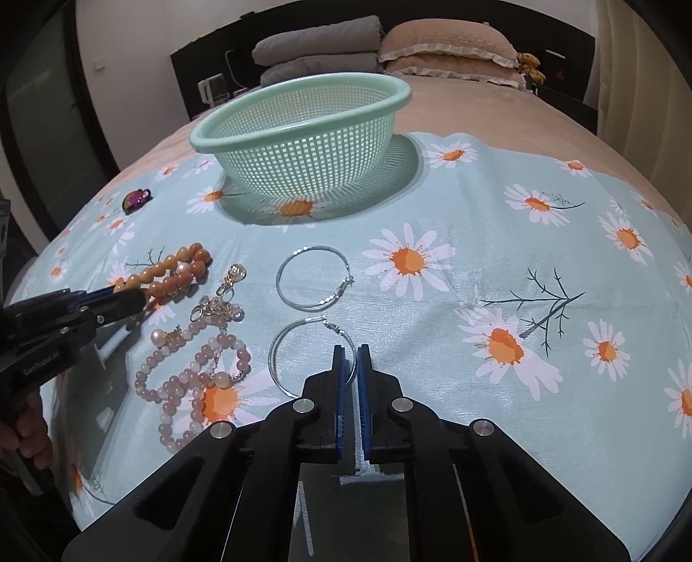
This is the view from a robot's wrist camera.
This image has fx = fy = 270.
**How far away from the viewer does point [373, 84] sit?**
22.9 cm.

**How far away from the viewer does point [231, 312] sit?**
15.1 cm.

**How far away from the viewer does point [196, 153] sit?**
36.3 cm.

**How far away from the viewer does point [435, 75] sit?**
86.4 cm.

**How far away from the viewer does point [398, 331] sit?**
13.1 cm.

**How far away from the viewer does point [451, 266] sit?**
14.8 cm.

